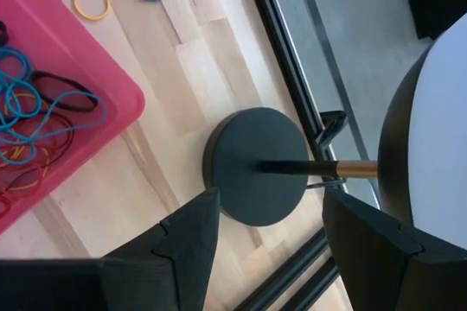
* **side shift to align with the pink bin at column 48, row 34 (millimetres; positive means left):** 201
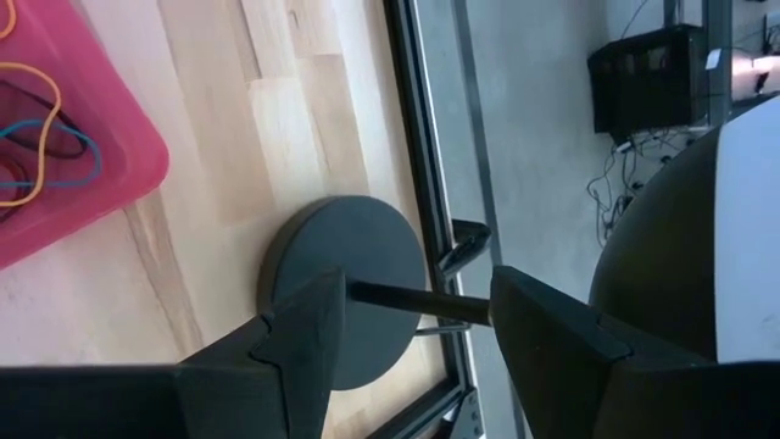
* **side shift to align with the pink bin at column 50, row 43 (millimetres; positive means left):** 197
